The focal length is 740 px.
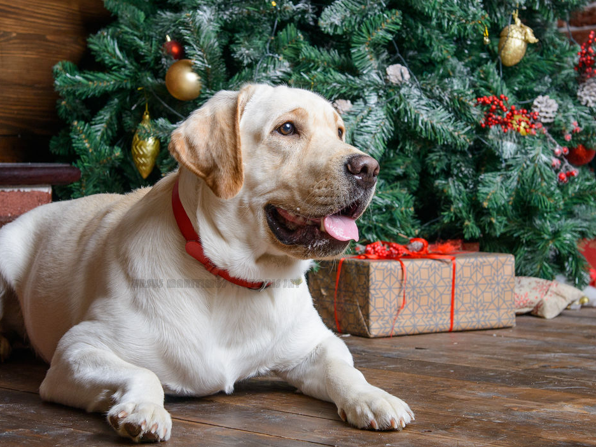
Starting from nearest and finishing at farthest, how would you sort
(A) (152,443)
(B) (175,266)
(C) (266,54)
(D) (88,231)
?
(A) (152,443), (B) (175,266), (D) (88,231), (C) (266,54)

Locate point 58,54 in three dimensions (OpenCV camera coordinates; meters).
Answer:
(-1.20, -0.85, 3.65)

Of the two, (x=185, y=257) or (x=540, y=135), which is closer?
(x=185, y=257)

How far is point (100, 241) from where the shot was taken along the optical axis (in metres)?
2.03

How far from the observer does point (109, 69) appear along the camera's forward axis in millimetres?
3393

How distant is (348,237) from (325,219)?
0.25 ft

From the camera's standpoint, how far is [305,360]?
6.32 feet

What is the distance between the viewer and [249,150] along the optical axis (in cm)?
180

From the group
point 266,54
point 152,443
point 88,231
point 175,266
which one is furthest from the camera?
point 266,54

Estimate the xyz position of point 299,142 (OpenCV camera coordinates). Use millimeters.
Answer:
(3, -197, 1803)

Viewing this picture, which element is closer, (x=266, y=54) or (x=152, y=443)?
(x=152, y=443)

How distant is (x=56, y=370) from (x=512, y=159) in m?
2.23

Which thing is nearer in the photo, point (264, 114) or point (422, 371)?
point (264, 114)

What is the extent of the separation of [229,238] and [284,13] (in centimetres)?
155

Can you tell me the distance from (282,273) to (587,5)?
3172mm

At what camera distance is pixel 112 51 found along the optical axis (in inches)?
126

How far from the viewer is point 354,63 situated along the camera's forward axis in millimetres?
2979

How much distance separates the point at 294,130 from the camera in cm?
182

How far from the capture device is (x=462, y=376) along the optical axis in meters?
2.17

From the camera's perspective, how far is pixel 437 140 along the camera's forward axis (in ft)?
9.81

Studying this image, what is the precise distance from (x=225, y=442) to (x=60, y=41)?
9.05 feet

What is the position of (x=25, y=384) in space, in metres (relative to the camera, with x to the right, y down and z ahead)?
(-0.76, 0.45, 2.02)

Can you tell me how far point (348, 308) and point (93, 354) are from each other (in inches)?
53.9
